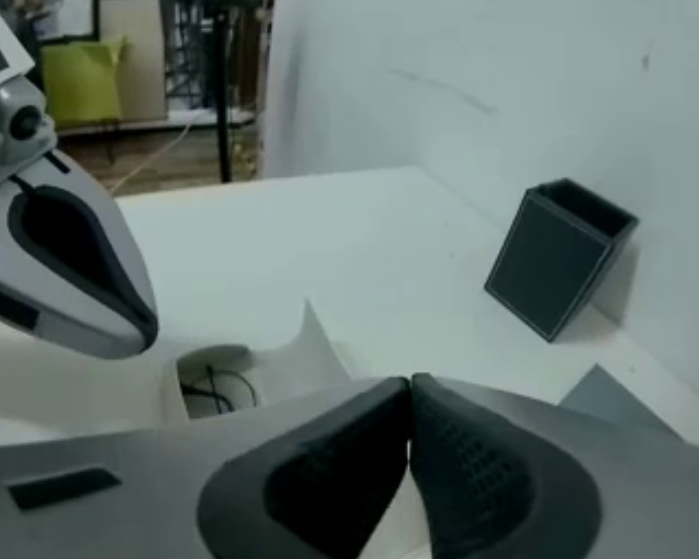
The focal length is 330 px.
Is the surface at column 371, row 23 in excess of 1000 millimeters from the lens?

No.

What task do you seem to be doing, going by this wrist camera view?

Unclear; gripper closed over a table

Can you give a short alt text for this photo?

A robot's wrist view of a white table by a pale wall, with a second gripper at the left.

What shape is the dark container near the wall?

It is a box-like holder with flat rectangular sides and an open top.

